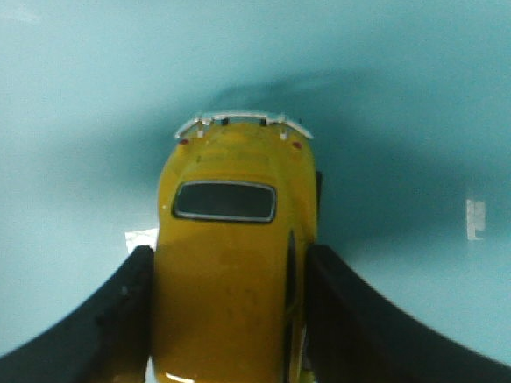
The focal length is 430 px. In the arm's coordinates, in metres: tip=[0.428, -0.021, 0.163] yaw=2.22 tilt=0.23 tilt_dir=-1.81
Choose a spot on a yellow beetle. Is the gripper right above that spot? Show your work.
Yellow beetle: at (237, 187)
Where the gripper would land: (229, 299)
Offset right in the image ≈ 0.001 m
Offset up in the image ≈ 0.032 m
Image right, in the arm's axes = (cos(yaw), sin(yaw)) = (cos(2.22), sin(2.22)) = (-0.605, 0.797)
Image up, in the arm's axes = (-sin(yaw), cos(yaw)) = (-0.797, -0.605)
Move = offset right * image right + offset up * image up = 0.001 * (-0.605, 0.797) + 0.032 * (-0.797, -0.605) = (-0.026, -0.019) m
New position = tip + move = (0.428, -0.021) + (-0.026, -0.019) = (0.402, -0.040) m
Distance to move = sqrt((-0.026)^2 + (-0.019)^2) = 0.032 m
Lined up (within 0.02 m)? 0.032 >= 0.02, so no
